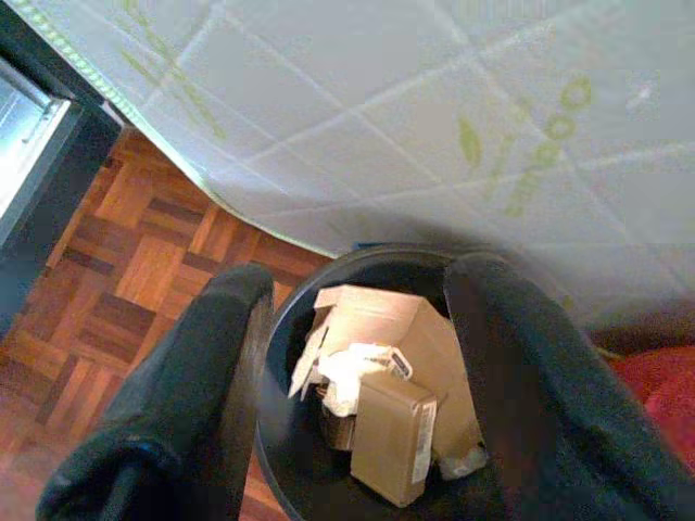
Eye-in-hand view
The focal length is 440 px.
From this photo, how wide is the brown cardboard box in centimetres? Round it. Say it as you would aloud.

Nine centimetres

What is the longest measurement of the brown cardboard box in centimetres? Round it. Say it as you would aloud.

Thirteen centimetres

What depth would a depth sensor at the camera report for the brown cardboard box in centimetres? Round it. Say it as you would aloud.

Forty-eight centimetres

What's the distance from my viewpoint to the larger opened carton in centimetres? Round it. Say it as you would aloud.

Forty-nine centimetres

